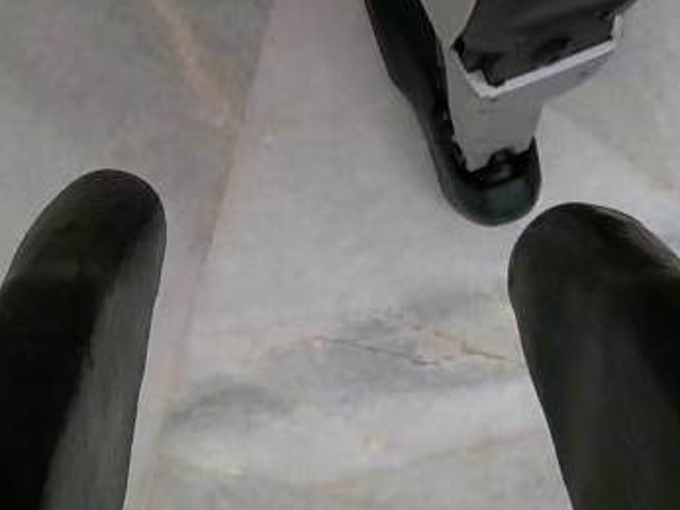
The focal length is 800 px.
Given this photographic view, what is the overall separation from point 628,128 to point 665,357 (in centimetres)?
48.8

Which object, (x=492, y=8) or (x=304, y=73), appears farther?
(x=304, y=73)

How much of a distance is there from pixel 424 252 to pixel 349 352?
0.090 metres

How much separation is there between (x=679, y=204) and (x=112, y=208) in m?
0.521

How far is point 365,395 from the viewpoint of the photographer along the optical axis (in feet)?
1.909

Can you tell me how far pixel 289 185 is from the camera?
1.734 feet

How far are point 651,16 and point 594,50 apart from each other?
236 mm

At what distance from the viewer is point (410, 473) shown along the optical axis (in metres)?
0.605

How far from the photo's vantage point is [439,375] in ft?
1.900

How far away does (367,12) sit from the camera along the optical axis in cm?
49.0

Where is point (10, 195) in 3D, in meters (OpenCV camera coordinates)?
(-0.224, -0.040, 0.525)

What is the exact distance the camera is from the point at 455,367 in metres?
0.577

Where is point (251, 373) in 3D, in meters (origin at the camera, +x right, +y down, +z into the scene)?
(-0.063, 0.085, 0.573)

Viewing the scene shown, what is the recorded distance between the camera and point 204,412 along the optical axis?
582 mm

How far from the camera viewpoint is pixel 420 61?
0.473 meters

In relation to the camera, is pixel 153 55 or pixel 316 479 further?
pixel 316 479

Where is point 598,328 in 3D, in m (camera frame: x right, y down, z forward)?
(0.026, 0.008, 0.084)

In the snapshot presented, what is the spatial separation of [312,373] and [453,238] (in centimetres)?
13.9

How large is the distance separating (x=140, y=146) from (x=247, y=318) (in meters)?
0.141

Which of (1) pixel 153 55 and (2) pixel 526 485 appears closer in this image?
(1) pixel 153 55

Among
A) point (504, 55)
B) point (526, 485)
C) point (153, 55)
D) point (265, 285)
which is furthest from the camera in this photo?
point (526, 485)

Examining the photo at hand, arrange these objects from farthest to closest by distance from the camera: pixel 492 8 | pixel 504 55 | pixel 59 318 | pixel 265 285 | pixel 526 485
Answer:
pixel 526 485
pixel 265 285
pixel 504 55
pixel 492 8
pixel 59 318

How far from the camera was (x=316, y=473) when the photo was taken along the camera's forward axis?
0.603 meters
